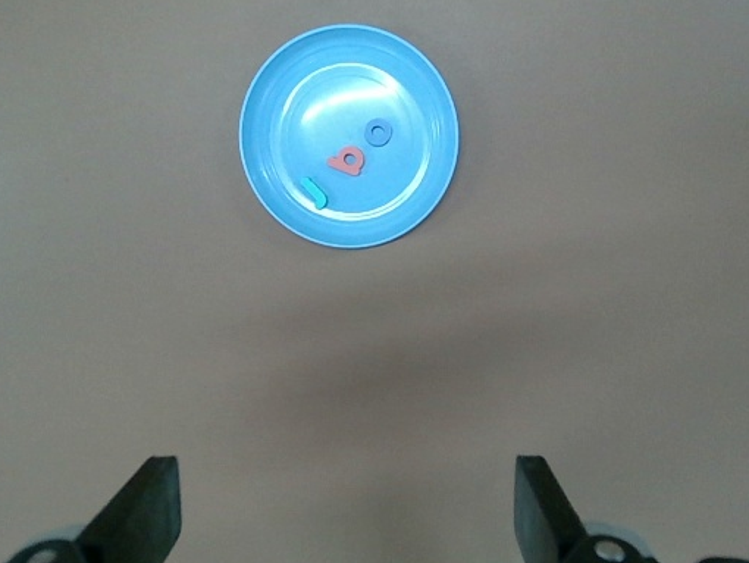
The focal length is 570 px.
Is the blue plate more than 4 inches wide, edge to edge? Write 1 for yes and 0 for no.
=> 1
